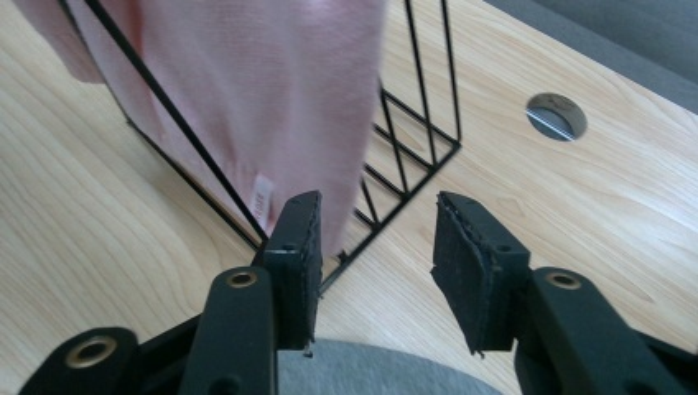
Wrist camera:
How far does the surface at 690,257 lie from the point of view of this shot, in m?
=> 0.24 m.
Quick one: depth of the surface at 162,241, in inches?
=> 9 in.
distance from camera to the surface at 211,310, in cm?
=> 6 cm.
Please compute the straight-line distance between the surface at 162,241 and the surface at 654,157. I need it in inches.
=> 14 in.
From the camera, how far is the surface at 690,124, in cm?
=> 29 cm.
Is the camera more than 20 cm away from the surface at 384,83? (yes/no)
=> Yes.
